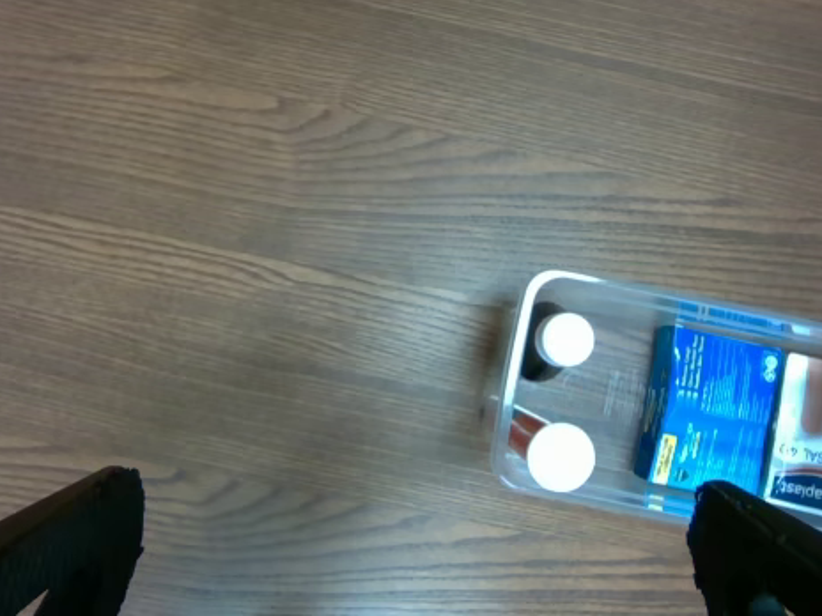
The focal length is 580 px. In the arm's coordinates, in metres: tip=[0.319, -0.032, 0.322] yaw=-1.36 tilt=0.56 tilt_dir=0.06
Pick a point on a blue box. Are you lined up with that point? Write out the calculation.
Blue box: pixel (714, 374)
Spot straight below the gripper: (372, 388)
Error right in the image ≈ 0.241 m
Error up in the image ≈ 0.012 m
Image right, in the arm's axes = (cos(yaw), sin(yaw)) = (cos(-1.36), sin(-1.36)) = (0.209, -0.978)
Image up, in the arm's axes = (-sin(yaw), cos(yaw)) = (0.978, 0.209)
Move = error right * image right + error up * image up = 0.241 * (0.209, -0.978) + 0.012 * (0.978, 0.209) = (0.062, -0.233) m
Target = tip + move = (0.319, -0.032) + (0.062, -0.233) = (0.381, -0.265) m
Distance to move = sqrt(0.062^2 + (-0.233)^2) = 0.241 m
Lined up (within 0.02 m)? 0.241 >= 0.02, so no
